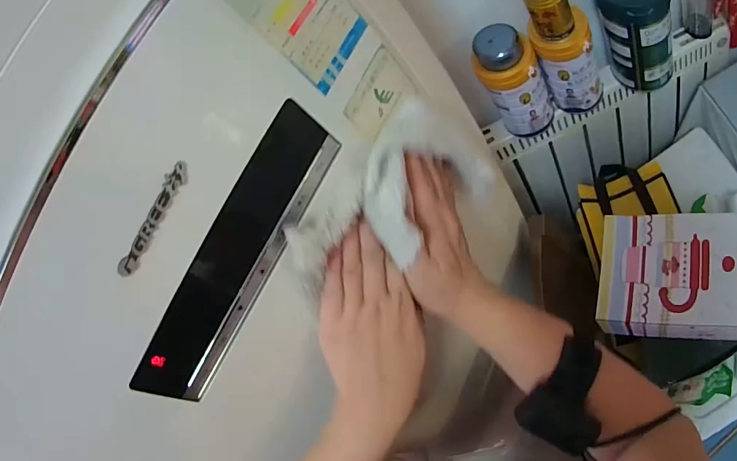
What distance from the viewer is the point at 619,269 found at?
0.50 metres

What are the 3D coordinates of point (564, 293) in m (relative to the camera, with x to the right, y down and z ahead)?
(0.449, 0.144, 0.950)

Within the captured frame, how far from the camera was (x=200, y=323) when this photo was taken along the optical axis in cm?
26.8

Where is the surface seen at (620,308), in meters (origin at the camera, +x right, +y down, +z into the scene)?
(0.308, 0.095, 0.479)

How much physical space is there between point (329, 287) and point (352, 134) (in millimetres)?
111

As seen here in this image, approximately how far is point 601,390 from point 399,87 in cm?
29.0

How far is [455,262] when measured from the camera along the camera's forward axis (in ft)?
1.13

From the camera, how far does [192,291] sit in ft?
0.84

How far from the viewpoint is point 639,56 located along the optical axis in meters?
0.58

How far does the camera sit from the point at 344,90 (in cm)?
29.7

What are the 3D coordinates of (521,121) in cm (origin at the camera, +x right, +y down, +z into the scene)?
(26.0, -17.9, 71.2)

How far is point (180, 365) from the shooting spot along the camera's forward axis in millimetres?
267

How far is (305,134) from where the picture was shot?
0.28 m

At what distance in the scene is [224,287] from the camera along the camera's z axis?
10.78 inches
